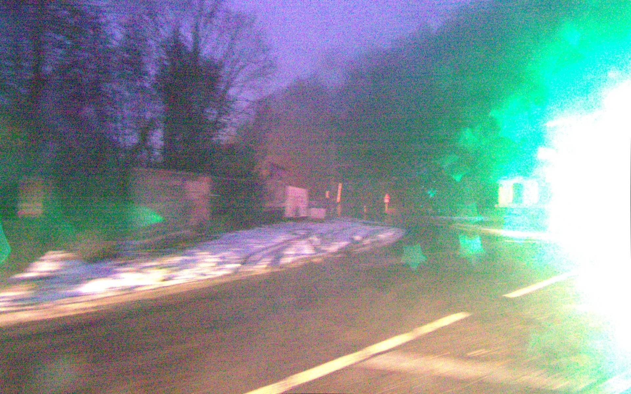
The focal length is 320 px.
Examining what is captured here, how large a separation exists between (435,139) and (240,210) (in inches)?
1775

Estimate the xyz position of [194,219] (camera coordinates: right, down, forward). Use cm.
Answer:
(-351, 55, 916)

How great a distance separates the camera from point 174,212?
8.14 m

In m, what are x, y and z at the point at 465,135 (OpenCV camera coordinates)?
(23.52, -9.83, 51.68)

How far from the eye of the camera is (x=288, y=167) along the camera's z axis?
1663 cm

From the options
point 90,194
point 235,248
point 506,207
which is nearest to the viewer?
point 235,248

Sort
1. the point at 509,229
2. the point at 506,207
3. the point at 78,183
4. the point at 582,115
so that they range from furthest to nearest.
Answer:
the point at 506,207 → the point at 582,115 → the point at 509,229 → the point at 78,183

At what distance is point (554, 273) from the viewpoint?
21.8ft

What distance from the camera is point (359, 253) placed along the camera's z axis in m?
8.80

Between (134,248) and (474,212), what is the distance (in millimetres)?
43897

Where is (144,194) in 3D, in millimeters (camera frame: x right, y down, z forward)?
(-3710, -102, 6907)

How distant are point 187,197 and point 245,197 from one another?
15.6 feet

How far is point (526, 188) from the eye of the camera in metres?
29.8

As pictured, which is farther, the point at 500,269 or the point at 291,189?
the point at 291,189

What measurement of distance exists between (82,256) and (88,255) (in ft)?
0.81

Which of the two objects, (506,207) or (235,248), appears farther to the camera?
(506,207)

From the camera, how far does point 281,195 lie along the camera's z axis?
1589cm

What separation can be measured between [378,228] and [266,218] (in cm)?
531

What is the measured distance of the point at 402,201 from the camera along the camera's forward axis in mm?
48183

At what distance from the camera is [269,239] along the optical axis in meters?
9.46

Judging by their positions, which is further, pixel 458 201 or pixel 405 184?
pixel 405 184

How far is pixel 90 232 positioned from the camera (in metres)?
7.48

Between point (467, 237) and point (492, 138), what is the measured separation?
1531 inches
